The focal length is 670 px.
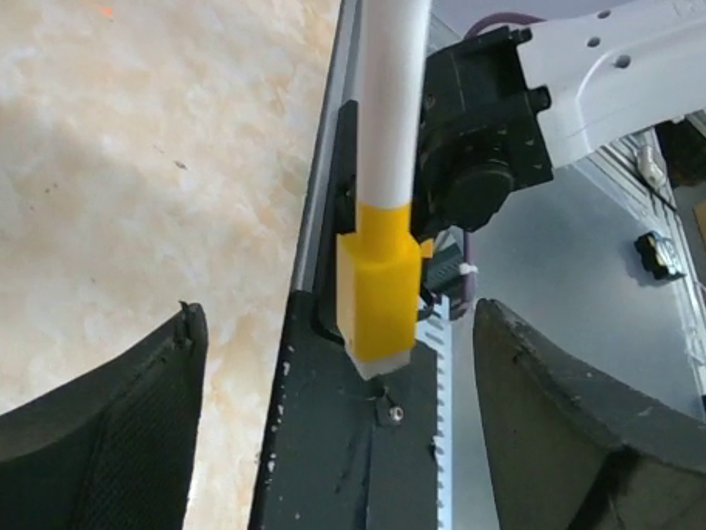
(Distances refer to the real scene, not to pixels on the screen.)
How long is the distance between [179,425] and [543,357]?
6.3cm

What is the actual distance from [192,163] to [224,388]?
0.131 m

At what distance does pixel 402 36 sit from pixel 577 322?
1.829 feet

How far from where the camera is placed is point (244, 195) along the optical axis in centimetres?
39.8

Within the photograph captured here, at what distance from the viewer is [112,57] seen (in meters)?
0.370

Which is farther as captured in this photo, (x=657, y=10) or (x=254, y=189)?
(x=254, y=189)

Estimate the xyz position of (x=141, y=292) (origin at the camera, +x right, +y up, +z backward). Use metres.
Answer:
(-0.103, -0.013, -0.325)

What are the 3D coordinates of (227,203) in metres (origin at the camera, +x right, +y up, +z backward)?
(-0.073, 0.036, -0.386)

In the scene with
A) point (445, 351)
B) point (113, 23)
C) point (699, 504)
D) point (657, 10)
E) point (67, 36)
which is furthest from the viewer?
point (445, 351)

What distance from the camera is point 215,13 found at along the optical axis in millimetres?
450

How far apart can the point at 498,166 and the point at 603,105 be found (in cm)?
6.0

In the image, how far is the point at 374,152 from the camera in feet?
0.325

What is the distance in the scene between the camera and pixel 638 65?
32.0 centimetres

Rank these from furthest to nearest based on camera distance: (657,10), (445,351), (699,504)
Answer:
1. (445,351)
2. (657,10)
3. (699,504)

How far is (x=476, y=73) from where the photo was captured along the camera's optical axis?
1.161 ft

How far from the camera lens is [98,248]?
1.045 feet

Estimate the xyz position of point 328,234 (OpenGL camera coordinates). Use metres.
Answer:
(-0.016, 0.020, -0.421)

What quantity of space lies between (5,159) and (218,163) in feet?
0.399

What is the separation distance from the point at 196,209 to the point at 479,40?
0.181 meters

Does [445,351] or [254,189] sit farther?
[445,351]

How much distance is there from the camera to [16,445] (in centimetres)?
7.1

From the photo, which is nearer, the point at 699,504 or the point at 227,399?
the point at 699,504

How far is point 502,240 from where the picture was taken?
572 mm
